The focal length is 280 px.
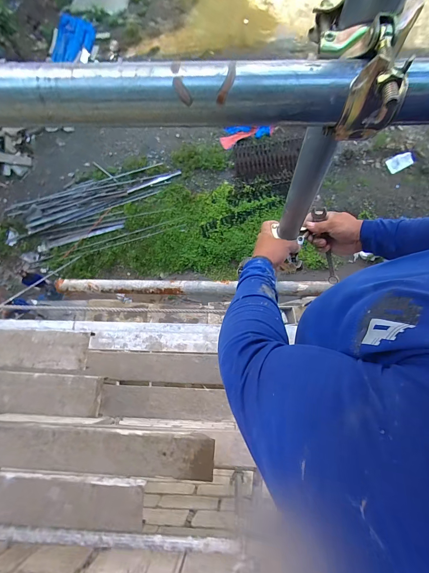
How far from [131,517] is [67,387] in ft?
1.68

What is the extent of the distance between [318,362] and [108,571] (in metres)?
1.57

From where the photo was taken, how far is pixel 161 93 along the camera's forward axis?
0.788 ft

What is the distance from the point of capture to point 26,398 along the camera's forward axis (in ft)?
3.53

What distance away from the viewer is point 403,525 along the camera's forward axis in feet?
0.36

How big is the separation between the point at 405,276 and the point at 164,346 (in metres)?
1.32

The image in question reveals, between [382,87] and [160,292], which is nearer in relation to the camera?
[382,87]

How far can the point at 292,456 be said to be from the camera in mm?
185

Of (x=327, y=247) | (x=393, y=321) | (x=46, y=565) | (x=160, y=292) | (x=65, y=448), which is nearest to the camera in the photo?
(x=393, y=321)

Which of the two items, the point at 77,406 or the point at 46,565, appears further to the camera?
the point at 46,565

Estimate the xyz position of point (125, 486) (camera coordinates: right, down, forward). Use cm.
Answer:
(-30.8, 70.2, 96.7)

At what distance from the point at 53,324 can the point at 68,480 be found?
2.794 ft

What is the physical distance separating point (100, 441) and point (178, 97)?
1.16m

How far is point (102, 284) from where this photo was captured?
0.98 m

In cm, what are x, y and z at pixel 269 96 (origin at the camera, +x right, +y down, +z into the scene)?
(4.7, -15.8, 23.7)

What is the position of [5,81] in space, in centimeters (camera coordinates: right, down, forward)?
(-17.3, -17.0, 24.7)

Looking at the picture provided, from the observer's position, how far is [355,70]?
22.5cm

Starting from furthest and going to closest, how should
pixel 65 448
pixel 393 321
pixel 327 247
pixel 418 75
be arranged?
pixel 65 448 → pixel 327 247 → pixel 418 75 → pixel 393 321

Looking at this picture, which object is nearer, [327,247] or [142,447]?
[327,247]

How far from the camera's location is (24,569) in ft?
3.85

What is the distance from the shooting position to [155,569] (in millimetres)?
1166

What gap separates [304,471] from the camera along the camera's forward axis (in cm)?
16.8

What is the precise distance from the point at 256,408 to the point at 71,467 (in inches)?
42.55
